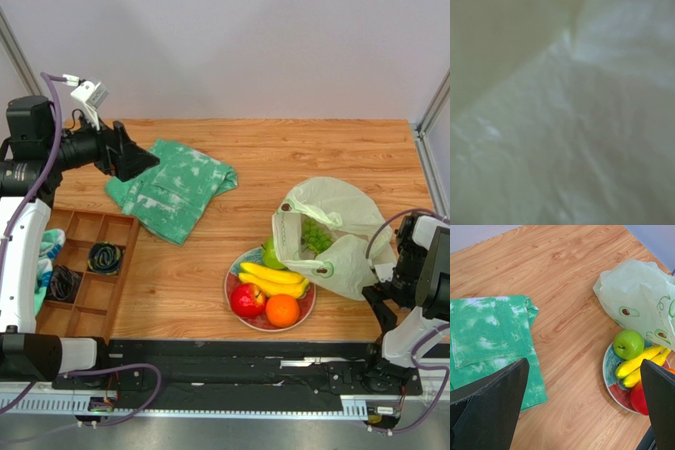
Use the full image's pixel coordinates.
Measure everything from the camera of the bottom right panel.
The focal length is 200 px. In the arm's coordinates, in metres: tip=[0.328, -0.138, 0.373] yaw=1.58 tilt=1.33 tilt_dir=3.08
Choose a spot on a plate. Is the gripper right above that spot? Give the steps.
Plate: pixel (611, 377)
Where the gripper would land: (540, 413)
Gap right in the picture: about 0.176 m
Gap up in the picture: about 0.096 m
Picture right, in the arm's axes = (cos(yaw), sin(yaw)) = (cos(1.58), sin(1.58)) = (-0.009, 1.000)
Picture up, in the arm's axes = (-sin(yaw), cos(yaw)) = (-1.000, -0.009)
Move = gap right * picture right + gap up * picture up = 0.176 * (-0.009, 1.000) + 0.096 * (-1.000, -0.009) = (-0.098, 0.175) m
Target = tip + move = (0.328, -0.138) + (-0.098, 0.175) = (0.230, 0.037) m
Distance to move = sqrt((-0.098)^2 + 0.175^2) = 0.201 m
Lined up (within 0.02 m)? 0.201 >= 0.02, so no
